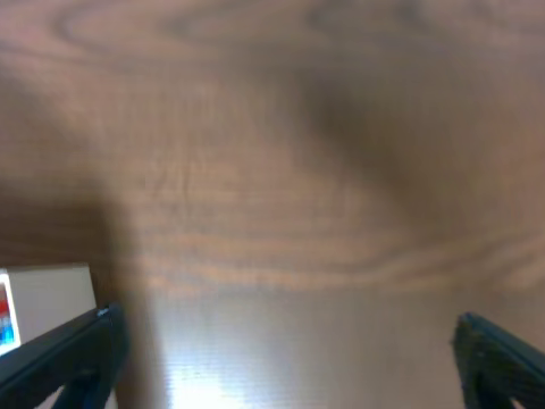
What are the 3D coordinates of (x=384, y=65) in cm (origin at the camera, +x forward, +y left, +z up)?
(35.1, -10.8, 13.5)

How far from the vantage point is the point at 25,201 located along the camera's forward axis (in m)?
0.327

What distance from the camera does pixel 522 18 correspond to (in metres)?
0.360

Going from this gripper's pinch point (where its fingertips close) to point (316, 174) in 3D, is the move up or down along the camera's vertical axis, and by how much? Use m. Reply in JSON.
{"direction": "up", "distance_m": 0.062}

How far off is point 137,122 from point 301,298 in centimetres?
21.5

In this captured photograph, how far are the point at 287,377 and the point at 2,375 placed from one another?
280mm

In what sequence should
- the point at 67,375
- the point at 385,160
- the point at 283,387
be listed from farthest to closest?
the point at 385,160 → the point at 283,387 → the point at 67,375

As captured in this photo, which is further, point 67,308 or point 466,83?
point 466,83

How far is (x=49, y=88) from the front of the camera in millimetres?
342

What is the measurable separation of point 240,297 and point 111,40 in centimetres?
26.6

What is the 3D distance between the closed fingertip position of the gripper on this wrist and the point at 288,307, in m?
0.228

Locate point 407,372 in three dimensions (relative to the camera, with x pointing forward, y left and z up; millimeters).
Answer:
(309, -115, -143)

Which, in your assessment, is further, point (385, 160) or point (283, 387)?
point (385, 160)

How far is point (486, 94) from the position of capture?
13.68 inches

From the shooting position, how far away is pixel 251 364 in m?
0.309

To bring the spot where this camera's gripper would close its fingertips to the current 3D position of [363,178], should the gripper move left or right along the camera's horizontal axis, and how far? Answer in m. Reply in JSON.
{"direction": "right", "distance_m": 0.080}

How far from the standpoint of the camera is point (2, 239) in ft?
1.057

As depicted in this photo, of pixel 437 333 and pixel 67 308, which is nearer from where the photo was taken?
pixel 67 308

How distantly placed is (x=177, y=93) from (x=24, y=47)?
0.149 meters

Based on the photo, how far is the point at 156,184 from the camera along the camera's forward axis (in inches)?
13.03

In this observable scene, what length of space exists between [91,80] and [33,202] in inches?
4.79

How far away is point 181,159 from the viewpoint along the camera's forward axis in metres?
0.335

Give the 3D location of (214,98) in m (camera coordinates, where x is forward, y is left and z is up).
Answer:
(0.343, 0.054, 0.098)

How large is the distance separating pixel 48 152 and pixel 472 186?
15.23 inches

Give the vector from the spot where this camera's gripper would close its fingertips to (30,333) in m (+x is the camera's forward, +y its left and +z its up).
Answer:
(0.129, 0.148, -0.042)

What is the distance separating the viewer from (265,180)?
1.092ft

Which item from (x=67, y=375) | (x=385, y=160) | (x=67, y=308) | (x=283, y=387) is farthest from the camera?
(x=385, y=160)
